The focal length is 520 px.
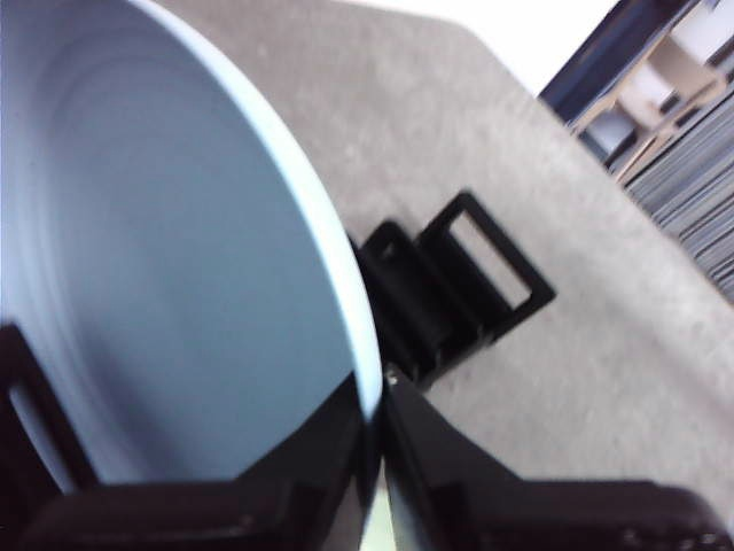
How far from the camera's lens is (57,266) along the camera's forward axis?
19.8 centimetres

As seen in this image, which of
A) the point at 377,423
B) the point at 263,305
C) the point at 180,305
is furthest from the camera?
the point at 180,305

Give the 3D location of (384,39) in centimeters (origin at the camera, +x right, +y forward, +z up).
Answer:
(1.3, 74.4, 33.7)

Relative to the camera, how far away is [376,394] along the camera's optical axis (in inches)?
4.44

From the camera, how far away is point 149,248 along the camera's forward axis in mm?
166

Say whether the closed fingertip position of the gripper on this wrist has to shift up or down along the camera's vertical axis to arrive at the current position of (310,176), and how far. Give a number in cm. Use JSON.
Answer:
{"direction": "up", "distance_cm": 4.6}

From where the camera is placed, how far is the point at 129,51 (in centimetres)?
13.7

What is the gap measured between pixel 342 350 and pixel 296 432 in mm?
37

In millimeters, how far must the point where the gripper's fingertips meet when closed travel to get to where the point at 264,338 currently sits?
36

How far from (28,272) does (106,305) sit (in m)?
0.041

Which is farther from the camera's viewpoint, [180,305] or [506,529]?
[180,305]

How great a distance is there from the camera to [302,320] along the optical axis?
13.7 centimetres

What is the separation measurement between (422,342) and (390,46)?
55.9 centimetres

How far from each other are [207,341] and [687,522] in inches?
5.50

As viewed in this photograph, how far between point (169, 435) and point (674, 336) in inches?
25.67

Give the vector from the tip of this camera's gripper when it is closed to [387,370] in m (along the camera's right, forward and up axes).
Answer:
(0.003, -0.005, 0.004)

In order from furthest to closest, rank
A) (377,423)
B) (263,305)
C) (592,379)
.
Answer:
(592,379) → (263,305) → (377,423)

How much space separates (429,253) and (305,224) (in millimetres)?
369

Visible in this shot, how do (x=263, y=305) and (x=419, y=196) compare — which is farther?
(x=419, y=196)

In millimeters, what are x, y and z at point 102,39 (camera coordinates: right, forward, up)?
(-73, 140, 63)

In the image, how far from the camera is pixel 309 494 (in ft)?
0.219

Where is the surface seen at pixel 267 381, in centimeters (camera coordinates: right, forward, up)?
(-3.1, 15.1, -3.1)

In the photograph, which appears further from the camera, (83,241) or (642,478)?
(642,478)

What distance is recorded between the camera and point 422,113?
0.669 meters

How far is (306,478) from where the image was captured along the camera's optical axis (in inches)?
3.14

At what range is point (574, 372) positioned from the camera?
0.502 metres

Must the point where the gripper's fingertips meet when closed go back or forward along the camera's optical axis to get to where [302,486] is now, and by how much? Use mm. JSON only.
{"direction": "back", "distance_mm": 69}
